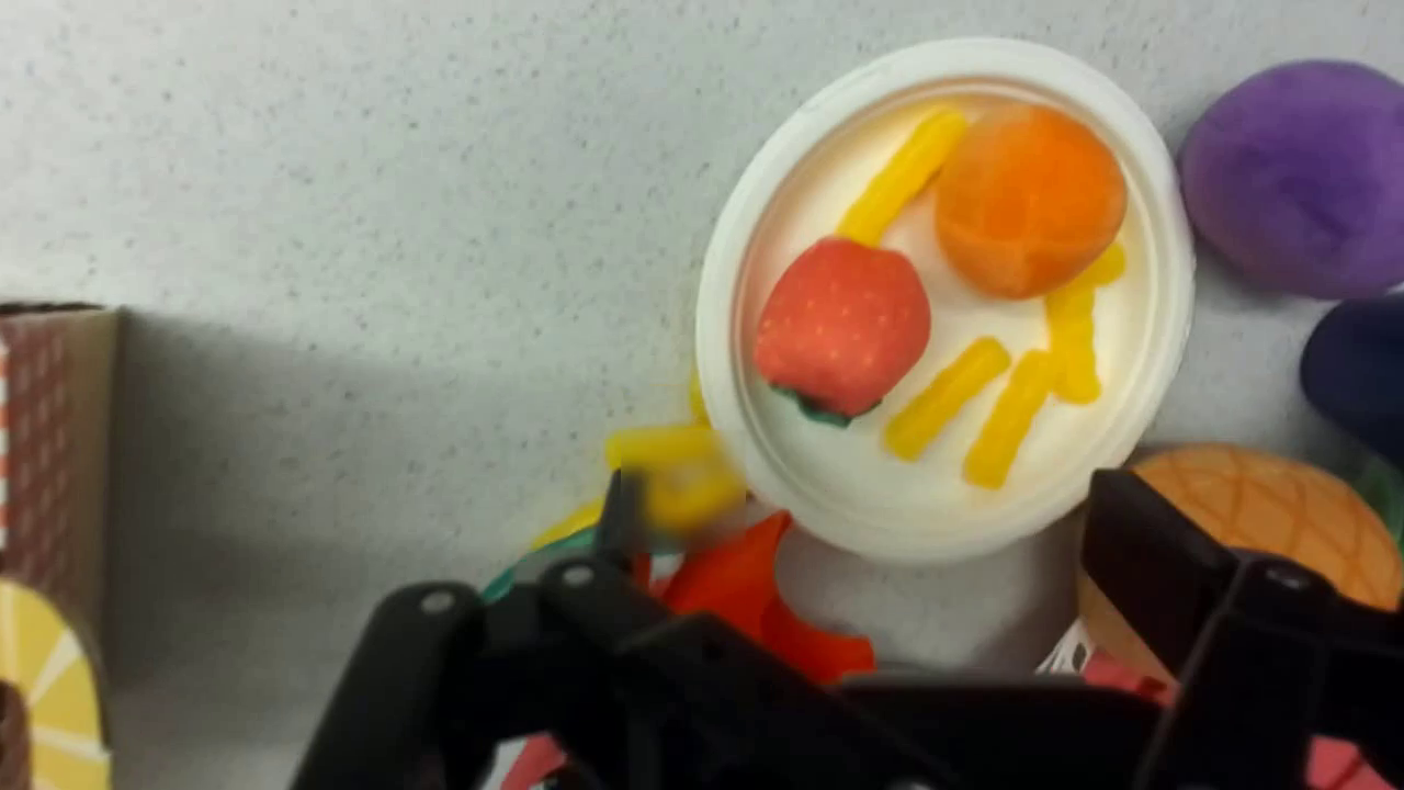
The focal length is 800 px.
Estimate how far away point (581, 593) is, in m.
0.11
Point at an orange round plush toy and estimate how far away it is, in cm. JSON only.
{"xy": [1030, 202], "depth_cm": 22.8}
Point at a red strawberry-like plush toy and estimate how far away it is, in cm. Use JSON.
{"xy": [846, 318], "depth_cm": 22.9}
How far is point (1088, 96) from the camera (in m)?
0.25
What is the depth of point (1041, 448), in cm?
29.8
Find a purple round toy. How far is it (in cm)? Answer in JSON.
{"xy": [1295, 182], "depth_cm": 23.2}
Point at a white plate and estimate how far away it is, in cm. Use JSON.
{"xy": [720, 308], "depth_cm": 25.5}
